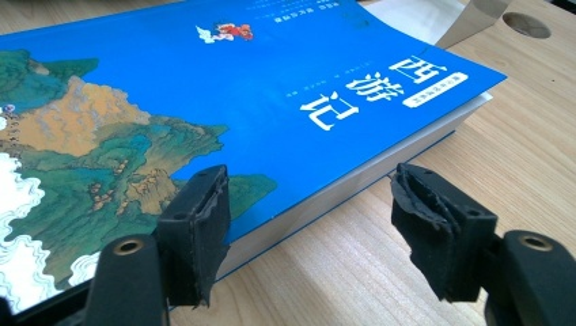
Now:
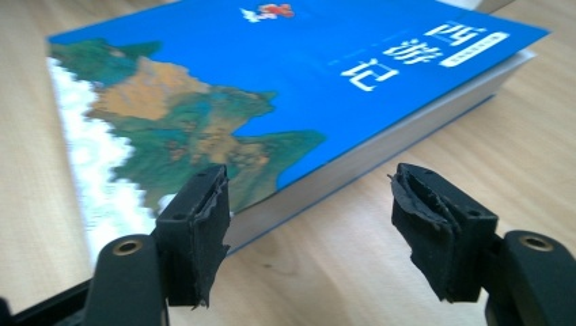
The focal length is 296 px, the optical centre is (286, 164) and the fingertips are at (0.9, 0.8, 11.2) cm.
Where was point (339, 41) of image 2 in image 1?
[300, 71]
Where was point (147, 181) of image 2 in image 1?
[57, 237]
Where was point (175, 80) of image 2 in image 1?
[110, 107]
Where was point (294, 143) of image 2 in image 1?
[240, 190]
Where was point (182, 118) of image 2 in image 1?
[113, 155]
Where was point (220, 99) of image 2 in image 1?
[161, 133]
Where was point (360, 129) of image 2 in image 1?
[316, 175]
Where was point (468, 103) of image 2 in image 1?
[429, 142]
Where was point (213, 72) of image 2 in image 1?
[156, 99]
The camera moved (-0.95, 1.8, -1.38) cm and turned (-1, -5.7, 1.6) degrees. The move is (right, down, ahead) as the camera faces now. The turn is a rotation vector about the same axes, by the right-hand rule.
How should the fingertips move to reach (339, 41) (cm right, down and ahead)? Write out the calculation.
Same point in image 1: (300, 71)
Lens distortion: small
Corrected for the turn = (300, 71) rotated by (1, 5.7, -1.6) degrees = (327, 64)
Parallax in y = 64 - 41 = 23 px
Pixels from centre = 64 - 164 = -100 px
Depth = (focal length · move down - pixels from centre · move ahead) / parallax = (296 · 1.8 - (-100) · (-1.38)) / 23 = (532.8 - 138) / 23 = 394.8 / 23 = 17.2 cm
Right of the camera = (x - centre x) · depth / focal length = (339 - 286) · 17.2 / 296 = 3.1 cm
Down from the camera = (y - centre y) · depth / focal length = (41 - 164) · 17.2 / 296 = -7.1 cm
Offset = (right, down, depth) - fingertips = (3.1, -7.1, 17.2) - (0.9, 0.8, 11.2) = (2.2, -7.9, 6.0) cm
Between the fingers? no
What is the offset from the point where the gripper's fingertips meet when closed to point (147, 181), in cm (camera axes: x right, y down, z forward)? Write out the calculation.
Same point in image 1: (57, 237)
Lens distortion: small
Corrected for the turn = (57, 237) rotated by (1, 5.7, -1.6) degrees = (103, 232)
Parallax in y = 232 - 181 = 51 px
Pixels from centre = 232 - 164 = 68 px
Depth = (focal length · move down - pixels from centre · move ahead) / parallax = (296 · 1.8 - 68 · (-1.38)) / 51 = (532.8 - (-93.84)) / 51 = 626.64 / 51 = 12.3 cm
Right of the camera = (x - centre x) · depth / focal length = (147 - 286) · 12.3 / 296 = -5.8 cm
Down from the camera = (y - centre y) · depth / focal length = (181 - 164) · 12.3 / 296 = 0.7 cm
Offset = (right, down, depth) - fingertips = (-5.8, 0.7, 12.3) - (0.9, 0.8, 11.2) = (-6.7, -0.1, 1.1) cm
Between the fingers? no
